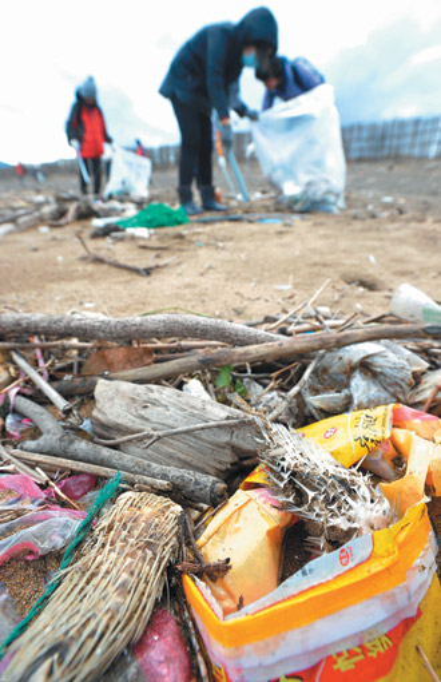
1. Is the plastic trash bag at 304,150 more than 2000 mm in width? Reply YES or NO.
NO
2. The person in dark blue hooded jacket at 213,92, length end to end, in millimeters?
1433 mm
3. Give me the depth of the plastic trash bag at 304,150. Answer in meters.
3.824 m
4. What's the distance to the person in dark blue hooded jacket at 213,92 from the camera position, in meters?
3.191 m
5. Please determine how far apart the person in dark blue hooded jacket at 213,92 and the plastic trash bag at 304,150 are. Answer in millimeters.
980 mm
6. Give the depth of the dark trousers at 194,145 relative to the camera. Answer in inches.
142.1 in
